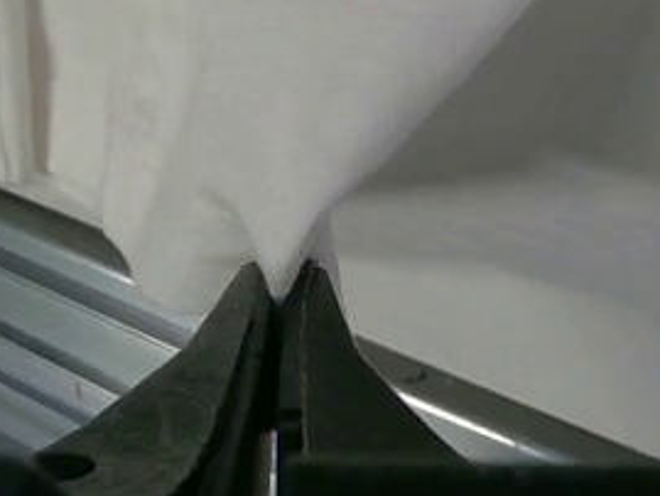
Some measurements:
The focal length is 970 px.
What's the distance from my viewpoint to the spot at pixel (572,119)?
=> The depth is 17.7 cm.
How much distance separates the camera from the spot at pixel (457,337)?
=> Approximately 21.7 cm.
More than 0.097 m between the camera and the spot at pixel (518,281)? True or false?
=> True.
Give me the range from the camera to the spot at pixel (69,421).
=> Estimated at 31.5 cm.
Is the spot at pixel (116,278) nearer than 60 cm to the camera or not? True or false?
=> True.
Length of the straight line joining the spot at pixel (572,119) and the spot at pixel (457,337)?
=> 6.1 cm or so.
